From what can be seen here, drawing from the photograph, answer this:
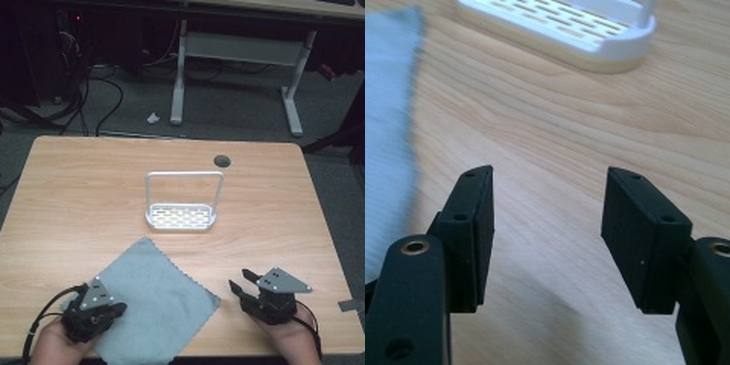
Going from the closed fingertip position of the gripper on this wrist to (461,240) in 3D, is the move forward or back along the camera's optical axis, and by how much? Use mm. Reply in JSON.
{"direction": "back", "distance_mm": 40}

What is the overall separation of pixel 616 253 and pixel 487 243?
0.037 m

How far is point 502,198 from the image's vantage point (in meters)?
0.157

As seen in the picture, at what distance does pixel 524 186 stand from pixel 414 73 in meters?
0.119

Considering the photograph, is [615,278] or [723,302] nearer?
[723,302]

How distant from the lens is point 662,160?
0.596ft

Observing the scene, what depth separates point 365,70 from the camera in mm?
210

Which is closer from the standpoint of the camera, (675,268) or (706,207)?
(675,268)

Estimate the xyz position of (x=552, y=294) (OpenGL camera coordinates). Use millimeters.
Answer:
(2, -44, -131)

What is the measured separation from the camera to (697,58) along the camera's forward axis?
0.255m

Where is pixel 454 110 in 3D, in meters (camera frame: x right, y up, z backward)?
(-0.056, 0.043, -0.194)

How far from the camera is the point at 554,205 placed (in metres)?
0.157

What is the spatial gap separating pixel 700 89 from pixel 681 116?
3.7 cm

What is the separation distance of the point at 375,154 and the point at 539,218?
0.093 m

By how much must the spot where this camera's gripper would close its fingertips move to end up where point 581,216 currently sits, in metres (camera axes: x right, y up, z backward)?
(0.015, -0.009, -0.042)

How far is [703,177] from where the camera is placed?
0.177m

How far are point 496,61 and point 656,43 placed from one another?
128 mm

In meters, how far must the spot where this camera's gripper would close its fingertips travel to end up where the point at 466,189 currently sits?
0.034

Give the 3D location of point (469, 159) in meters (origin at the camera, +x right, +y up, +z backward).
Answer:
(-0.041, 0.012, -0.171)

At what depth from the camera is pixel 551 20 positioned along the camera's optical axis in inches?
9.82

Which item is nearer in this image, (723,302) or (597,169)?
(723,302)

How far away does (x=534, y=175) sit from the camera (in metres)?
0.167

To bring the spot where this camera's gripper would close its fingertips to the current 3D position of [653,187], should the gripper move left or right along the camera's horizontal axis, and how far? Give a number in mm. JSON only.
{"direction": "right", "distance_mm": 28}

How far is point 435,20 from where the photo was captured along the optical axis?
0.859 feet

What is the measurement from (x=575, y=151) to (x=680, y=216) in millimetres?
108

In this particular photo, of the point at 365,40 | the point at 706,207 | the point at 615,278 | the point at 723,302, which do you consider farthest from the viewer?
the point at 365,40

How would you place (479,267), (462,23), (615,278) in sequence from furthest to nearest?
(462,23)
(615,278)
(479,267)
